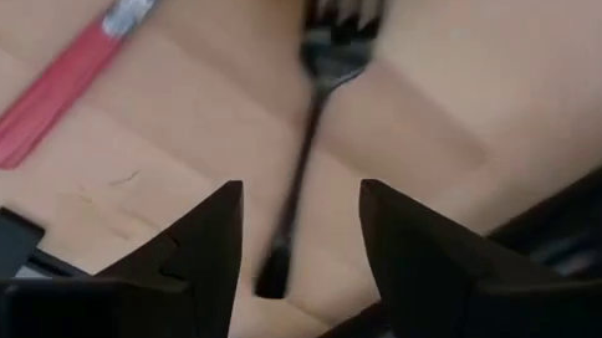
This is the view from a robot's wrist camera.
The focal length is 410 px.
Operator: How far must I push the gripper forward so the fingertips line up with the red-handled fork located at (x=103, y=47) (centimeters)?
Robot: 5.2
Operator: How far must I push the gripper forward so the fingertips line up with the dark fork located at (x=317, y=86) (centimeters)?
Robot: 4.7
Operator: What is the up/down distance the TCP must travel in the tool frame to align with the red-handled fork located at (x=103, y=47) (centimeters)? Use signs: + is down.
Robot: -3.1
